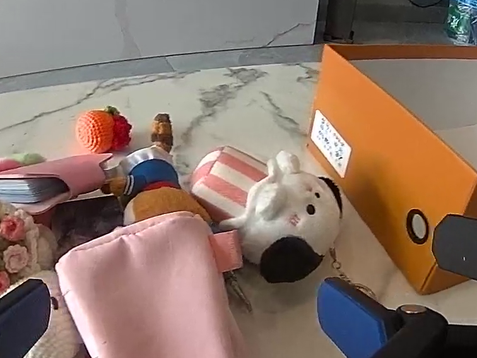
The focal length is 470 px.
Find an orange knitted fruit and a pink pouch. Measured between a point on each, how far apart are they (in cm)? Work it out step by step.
Orange knitted fruit: at (96, 130), depth ≈ 45.4 cm
Pink pouch: at (153, 307), depth ≈ 25.3 cm
Gap across the image ≈ 13.5 cm
Depth gap = 45.4 - 25.3 = 20.1 cm
Total distance = √(gap across the image² + depth gap²) = √(13.5² + 20.1²) = 24.2 cm
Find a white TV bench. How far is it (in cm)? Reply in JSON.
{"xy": [58, 29], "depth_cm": 151.0}
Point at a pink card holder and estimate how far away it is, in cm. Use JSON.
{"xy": [33, 187], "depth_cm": 30.0}
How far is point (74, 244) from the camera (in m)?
0.34
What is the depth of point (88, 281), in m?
0.25
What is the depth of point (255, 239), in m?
0.32
